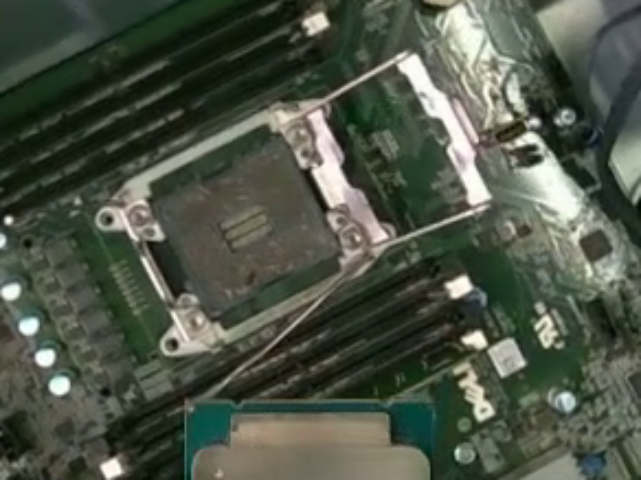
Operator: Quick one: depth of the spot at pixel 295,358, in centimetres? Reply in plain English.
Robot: The distance from the camera to the spot at pixel 295,358 is 34.7 centimetres.
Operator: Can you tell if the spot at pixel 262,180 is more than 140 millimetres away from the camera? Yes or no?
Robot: Yes.
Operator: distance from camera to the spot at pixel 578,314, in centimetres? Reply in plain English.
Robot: The spot at pixel 578,314 appears at a camera distance of 36.2 centimetres.
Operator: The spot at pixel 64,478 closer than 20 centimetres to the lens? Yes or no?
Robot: No.
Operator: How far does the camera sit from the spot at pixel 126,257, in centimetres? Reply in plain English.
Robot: The distance between the lens and the spot at pixel 126,257 is 34.3 centimetres.
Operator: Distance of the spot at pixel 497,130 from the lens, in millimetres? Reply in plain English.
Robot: The spot at pixel 497,130 appears at a camera distance of 342 millimetres.
